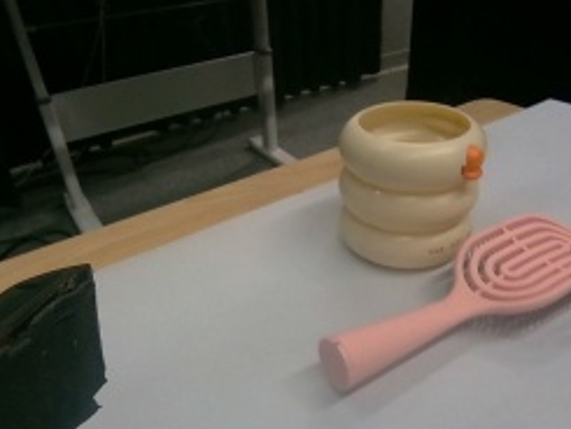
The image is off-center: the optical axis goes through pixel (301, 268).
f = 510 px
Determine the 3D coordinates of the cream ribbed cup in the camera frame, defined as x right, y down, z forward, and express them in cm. (7.2, -5.6, 33.1)
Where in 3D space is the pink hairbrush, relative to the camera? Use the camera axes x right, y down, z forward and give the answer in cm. (10.6, 1.5, 31.7)
